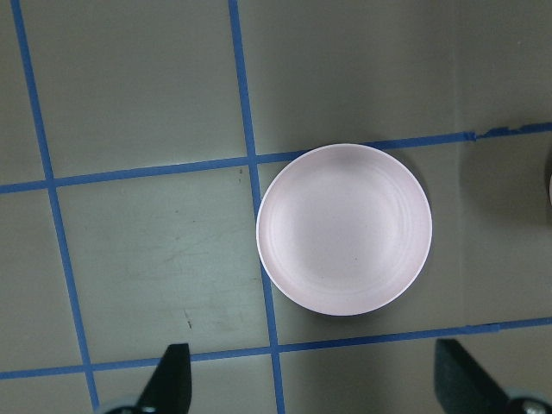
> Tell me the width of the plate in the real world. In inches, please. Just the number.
7.9
